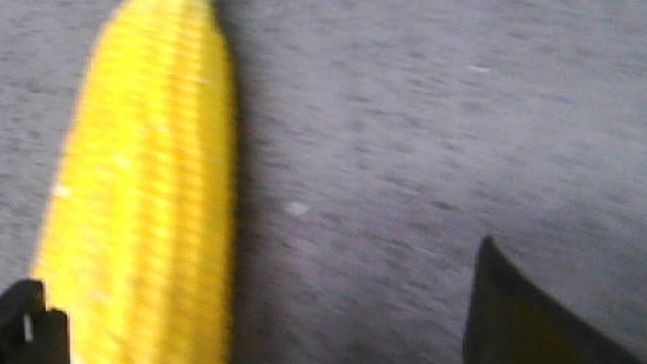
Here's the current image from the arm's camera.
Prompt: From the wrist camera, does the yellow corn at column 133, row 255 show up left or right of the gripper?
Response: left

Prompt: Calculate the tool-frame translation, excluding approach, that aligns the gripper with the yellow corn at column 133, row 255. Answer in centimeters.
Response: left 3.1 and down 2.2

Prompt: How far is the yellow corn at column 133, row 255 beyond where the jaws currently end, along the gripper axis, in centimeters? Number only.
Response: 6.0

